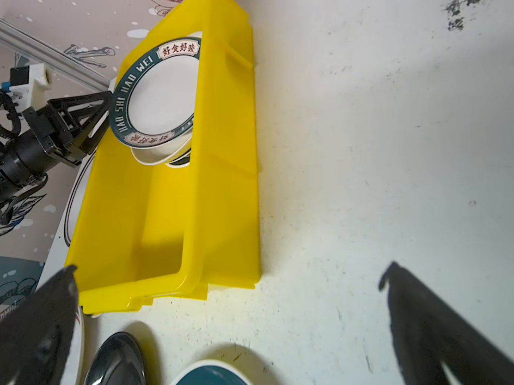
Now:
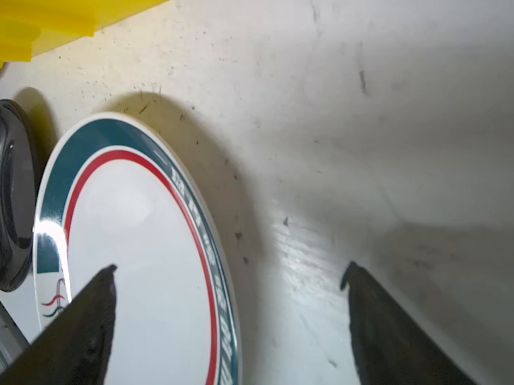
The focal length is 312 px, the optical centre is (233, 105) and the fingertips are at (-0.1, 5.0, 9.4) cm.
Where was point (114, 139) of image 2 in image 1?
[219, 383]
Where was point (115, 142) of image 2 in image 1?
[217, 384]
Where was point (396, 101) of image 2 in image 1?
[386, 379]
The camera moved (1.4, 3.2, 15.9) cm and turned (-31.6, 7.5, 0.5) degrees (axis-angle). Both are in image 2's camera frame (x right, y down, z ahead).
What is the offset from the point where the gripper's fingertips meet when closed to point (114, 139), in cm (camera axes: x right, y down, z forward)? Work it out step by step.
In image 1: (219, 383)
Lens distortion: small
With the camera's turn undone = (219, 383) rotated by (31.6, -7.5, -0.5) degrees = (186, 162)
Disparity in x = 186 − 114 = 72 px
Pixels from centre = 186 − 233 = -47 px
Depth = (focal length × move right − pixels from centre × move ahead) / disparity = (312 × 1.4 − (-47) × 15.9) / 72 = (436.8 − (-747.3)) / 72 = 1184.1 / 72 = 16.4 cm
Right of the camera ≈ -6.3 cm
Down from the camera ≈ 1.6 cm
From the fingertips = (right, down, depth) − fingertips = (-6.3, 1.6, 16.4) − (-0.1, 5.0, 9.4) = (-6.2, -3.4, 7.0) cm
If I closed now, would that point be between the fingertips? no
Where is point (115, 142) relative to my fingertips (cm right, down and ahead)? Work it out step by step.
In image 1: (217, 384)
Lens distortion: small
With the camera's turn undone = (217, 384) rotated by (31.6, -7.5, -0.5) degrees = (185, 163)
Disparity in x = 185 − 115 = 70 px
Pixels from centre = 185 − 233 = -48 px
Depth = (focal length × move right − pixels from centre × move ahead) / disparity = (312 × 1.4 − (-48) × 15.9) / 70 = (436.8 − (-763.2)) / 70 = 1200 / 70 = 17.1 cm
Right of the camera = (x − centre x) × depth / focal length = (115 − 233) × 17.1 / 312 = -6.5 cm
Down from the camera = (y − centre y) × depth / focal length = (142 − 105) × 17.1 / 312 = 2.0 cm
From the fingertips = (right, down, depth) − fingertips = (-6.5, 2.0, 17.1) − (-0.1, 5.0, 9.4) = (-6.4, -3.0, 7.7) cm
If I closed now, would that point be between the fingertips? no
